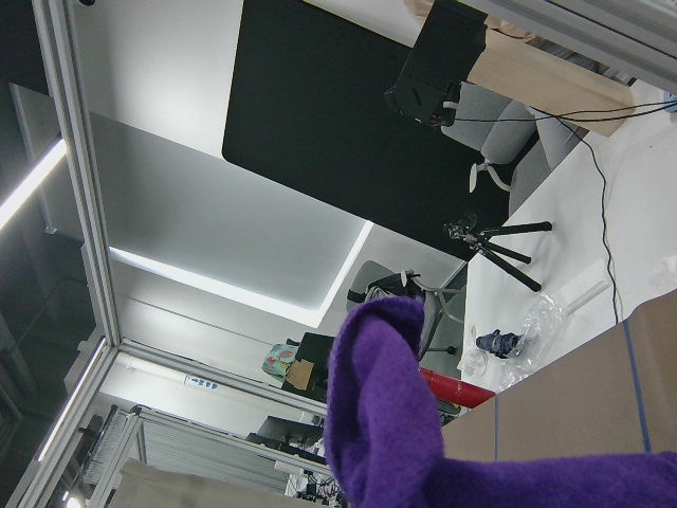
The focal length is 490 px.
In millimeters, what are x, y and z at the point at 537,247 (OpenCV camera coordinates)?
(564, -15, 1394)

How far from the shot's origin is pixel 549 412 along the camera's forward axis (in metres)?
0.922

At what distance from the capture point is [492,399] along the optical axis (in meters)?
1.139

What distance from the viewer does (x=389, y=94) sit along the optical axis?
128.0cm

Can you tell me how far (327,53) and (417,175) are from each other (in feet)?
2.885

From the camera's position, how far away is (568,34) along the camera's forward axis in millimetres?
457

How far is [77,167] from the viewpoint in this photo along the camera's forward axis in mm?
778

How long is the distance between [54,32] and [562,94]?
41.72 inches

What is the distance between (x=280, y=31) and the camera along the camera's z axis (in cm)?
256.4

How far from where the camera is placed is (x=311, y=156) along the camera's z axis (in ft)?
10.083

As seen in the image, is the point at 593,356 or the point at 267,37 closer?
the point at 593,356

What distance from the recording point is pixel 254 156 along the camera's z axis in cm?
320.1

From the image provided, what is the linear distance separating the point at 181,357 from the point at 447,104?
1.002 m

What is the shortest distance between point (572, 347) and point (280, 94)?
7.351ft

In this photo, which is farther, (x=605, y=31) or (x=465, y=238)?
(x=465, y=238)

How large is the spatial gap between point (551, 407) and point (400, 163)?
218.3cm

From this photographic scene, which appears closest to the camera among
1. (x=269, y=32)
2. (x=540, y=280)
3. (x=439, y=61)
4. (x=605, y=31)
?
(x=605, y=31)

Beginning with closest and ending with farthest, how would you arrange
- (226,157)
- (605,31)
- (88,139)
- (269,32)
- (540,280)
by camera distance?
(605,31), (88,139), (540,280), (269,32), (226,157)

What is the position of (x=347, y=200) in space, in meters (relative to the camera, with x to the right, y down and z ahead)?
(0.051, -0.345, 3.253)

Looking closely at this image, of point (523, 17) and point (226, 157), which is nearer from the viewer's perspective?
point (523, 17)

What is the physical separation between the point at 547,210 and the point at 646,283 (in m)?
0.511

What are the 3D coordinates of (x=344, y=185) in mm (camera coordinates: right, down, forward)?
(29, -433, 3174)

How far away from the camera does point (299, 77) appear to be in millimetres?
2718
